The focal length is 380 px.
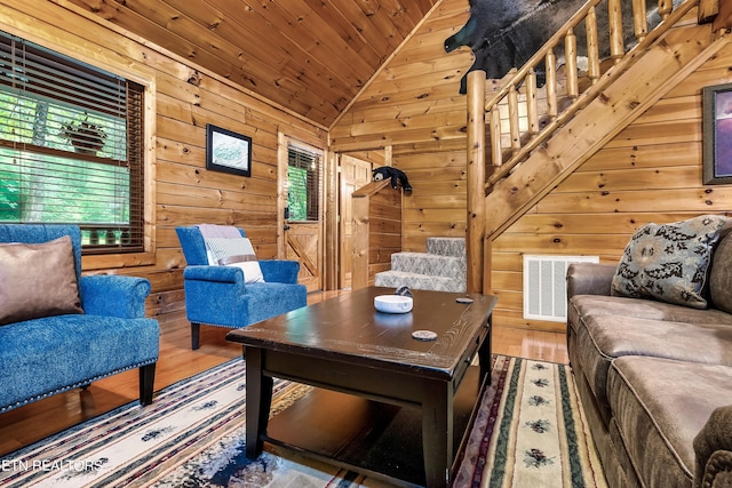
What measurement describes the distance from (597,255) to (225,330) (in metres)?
3.03

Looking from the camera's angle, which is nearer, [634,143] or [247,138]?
[634,143]

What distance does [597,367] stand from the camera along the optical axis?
3.98 feet

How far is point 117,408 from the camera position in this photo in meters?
1.70

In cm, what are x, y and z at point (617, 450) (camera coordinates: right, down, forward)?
(70, 58, 106)

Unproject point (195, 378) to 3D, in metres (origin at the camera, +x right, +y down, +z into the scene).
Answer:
(-0.93, 0.74, 2.05)

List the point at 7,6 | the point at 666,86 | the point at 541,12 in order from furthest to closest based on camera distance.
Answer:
the point at 541,12 > the point at 666,86 > the point at 7,6

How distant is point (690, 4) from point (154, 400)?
4.14 meters

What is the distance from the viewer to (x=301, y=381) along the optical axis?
4.05ft

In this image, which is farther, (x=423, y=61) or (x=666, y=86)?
(x=423, y=61)

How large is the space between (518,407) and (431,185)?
339cm

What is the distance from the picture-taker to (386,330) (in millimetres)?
1336

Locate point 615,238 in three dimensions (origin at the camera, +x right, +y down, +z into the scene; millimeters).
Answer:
(1939, -44, 2918)

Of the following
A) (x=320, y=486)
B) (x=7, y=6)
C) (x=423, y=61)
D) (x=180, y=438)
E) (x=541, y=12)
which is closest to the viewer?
(x=320, y=486)

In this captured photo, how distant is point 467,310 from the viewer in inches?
65.8

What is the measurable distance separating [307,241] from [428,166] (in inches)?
73.6

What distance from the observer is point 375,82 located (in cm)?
512

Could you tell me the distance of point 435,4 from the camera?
187 inches

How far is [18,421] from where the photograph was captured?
1.60 metres

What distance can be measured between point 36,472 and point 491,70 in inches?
190

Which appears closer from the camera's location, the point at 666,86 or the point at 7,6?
the point at 7,6

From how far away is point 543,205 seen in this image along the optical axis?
10.1ft

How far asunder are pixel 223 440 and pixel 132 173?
238cm
